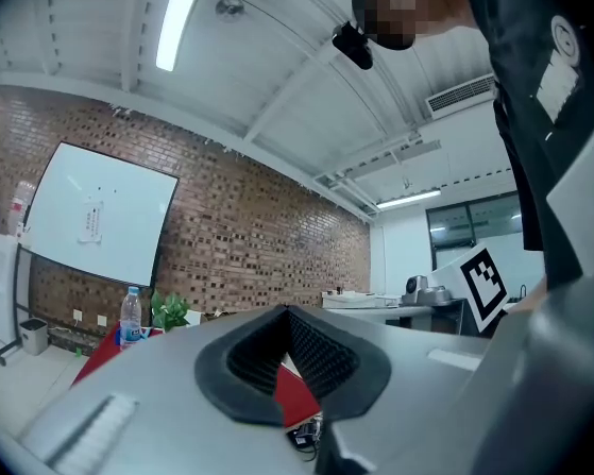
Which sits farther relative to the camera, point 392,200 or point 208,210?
point 392,200

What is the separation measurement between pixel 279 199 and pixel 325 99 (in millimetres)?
1389

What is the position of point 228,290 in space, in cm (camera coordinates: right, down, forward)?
(-70.9, 56.8, 156.6)

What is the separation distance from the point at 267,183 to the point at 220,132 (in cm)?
91.8

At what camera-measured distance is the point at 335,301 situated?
228.1 centimetres

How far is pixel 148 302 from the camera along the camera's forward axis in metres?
1.048

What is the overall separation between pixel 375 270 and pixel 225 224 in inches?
134.64

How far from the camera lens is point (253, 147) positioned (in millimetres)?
1985

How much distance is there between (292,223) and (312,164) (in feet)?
3.866

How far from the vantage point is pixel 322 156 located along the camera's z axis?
7.958 ft

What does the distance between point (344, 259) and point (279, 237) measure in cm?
152.5

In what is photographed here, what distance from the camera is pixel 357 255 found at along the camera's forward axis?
3.363 meters

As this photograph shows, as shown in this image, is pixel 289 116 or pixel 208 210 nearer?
pixel 208 210

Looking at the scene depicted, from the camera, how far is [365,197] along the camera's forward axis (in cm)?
314.1

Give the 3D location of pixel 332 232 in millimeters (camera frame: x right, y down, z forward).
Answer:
(634, -94, 2868)

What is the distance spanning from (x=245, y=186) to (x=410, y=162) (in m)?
2.478

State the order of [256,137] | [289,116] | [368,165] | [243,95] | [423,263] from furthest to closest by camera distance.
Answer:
[423,263], [368,165], [256,137], [289,116], [243,95]

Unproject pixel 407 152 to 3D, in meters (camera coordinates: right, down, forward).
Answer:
(1.726, -1.283, 2.037)

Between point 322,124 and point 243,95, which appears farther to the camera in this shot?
point 322,124

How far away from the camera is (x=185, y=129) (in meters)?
1.379

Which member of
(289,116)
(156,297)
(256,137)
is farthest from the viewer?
(256,137)

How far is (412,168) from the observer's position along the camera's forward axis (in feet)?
8.095

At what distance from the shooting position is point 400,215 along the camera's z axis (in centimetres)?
354.1
